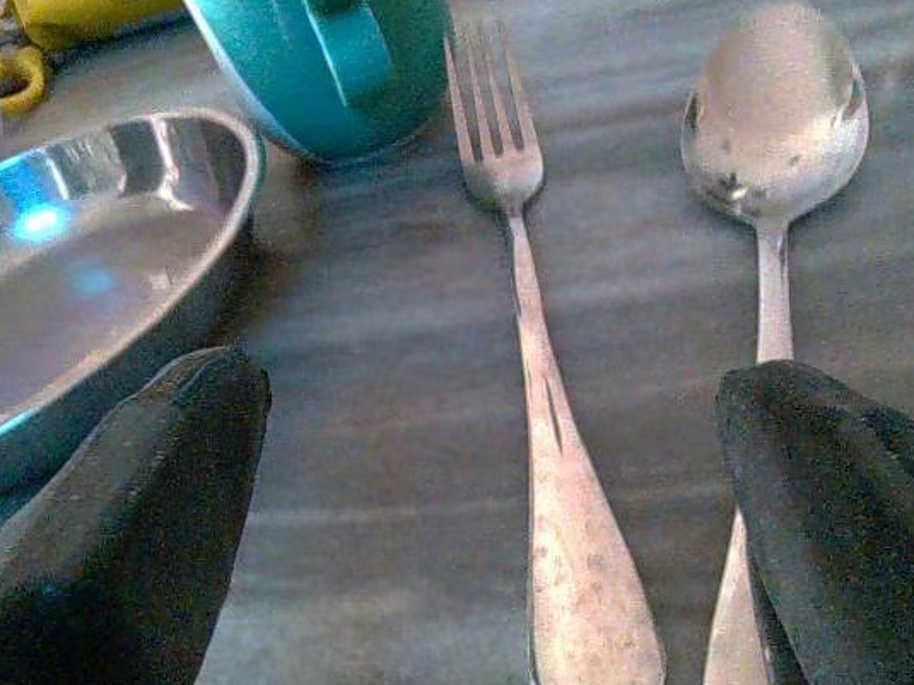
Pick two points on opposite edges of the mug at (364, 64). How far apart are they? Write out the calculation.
True span ≈ 6.6 cm
Edge pixels: (219, 64), (443, 64)
Span in the image = 443 - 219 = 224 px
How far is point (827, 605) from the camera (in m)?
0.072
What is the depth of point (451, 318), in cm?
15.3
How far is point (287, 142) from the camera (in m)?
0.214
